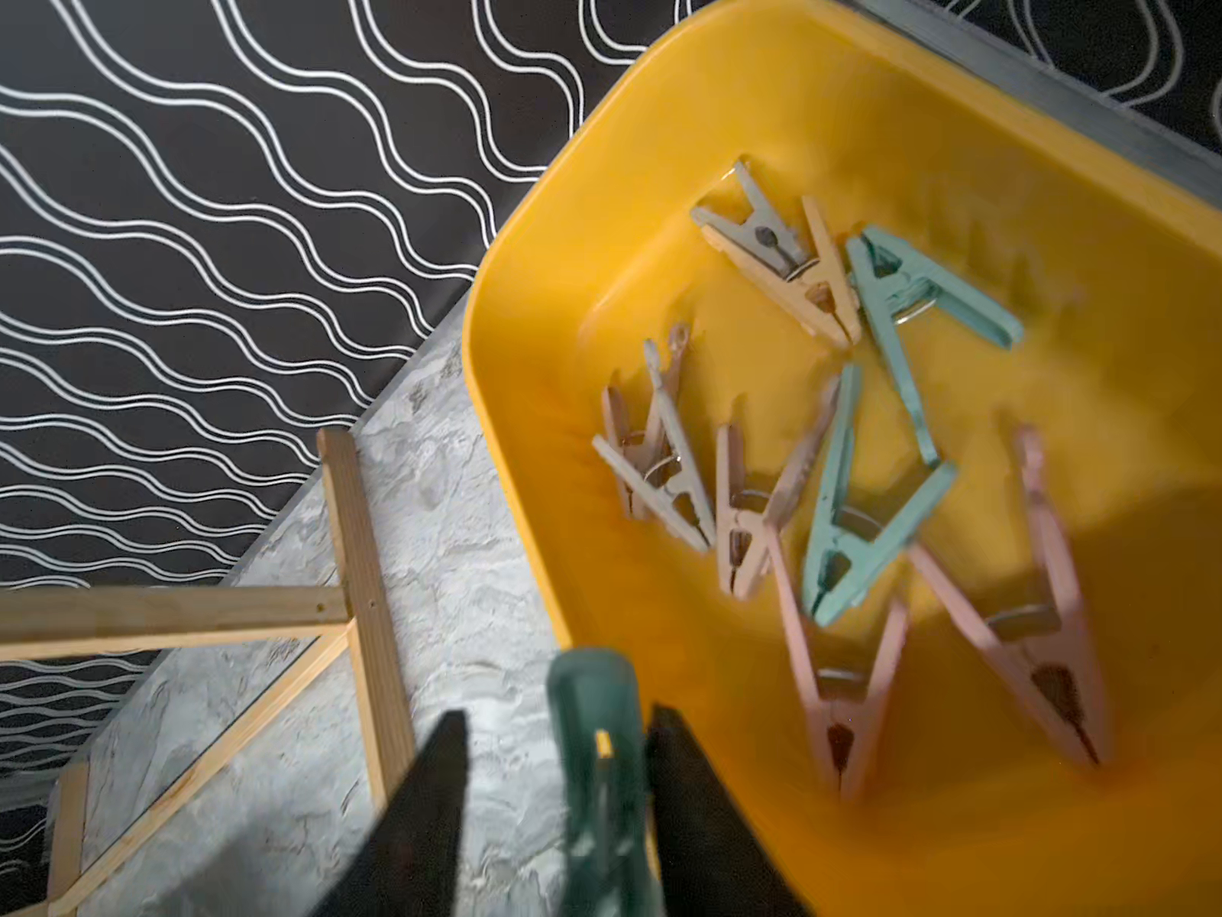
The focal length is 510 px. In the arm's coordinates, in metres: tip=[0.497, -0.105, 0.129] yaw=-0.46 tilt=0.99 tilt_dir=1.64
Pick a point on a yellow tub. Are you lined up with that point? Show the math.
Yellow tub: at (1162, 374)
Where the gripper would land if lowered vertically: (568, 744)
Gap right in the image ≈ 0.111 m
Gap up in the image ≈ 0.075 m
Image right, in the arm's axes = (cos(yaw), sin(yaw)) = (cos(-0.46), sin(-0.46)) = (0.896, -0.444)
Image up, in the arm's axes = (-sin(yaw), cos(yaw)) = (0.444, 0.896)
Move = gap right * image right + gap up * image up = 0.111 * (0.896, -0.444) + 0.075 * (0.444, 0.896) = (0.133, 0.018) m
New position = tip + move = (0.497, -0.105) + (0.133, 0.018) = (0.630, -0.087) m
Length of the move = sqrt(0.133^2 + 0.018^2) = 0.134 m
Lined up (within 0.02 m)? 0.134 >= 0.02, so no
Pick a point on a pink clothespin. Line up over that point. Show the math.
Pink clothespin: at (1045, 666)
Where the gripper would land if lowered vertically: (568, 744)
Gap right in the image ≈ 0.076 m
Gap up in the image ≈ 0.012 m
Image right, in the arm's axes = (cos(yaw), sin(yaw)) = (cos(-0.46), sin(-0.46)) = (0.896, -0.444)
Image up, in the arm's axes = (-sin(yaw), cos(yaw)) = (0.444, 0.896)
Move = gap right * image right + gap up * image up = 0.076 * (0.896, -0.444) + 0.012 * (0.444, 0.896) = (0.073, -0.023) m
New position = tip + move = (0.497, -0.105) + (0.073, -0.023) = (0.570, -0.128) m
Length of the move = sqrt(0.073^2 + (-0.023)^2) = 0.077 m
Lined up before the move (within 0.02 m)? 0.077 >= 0.02, so no
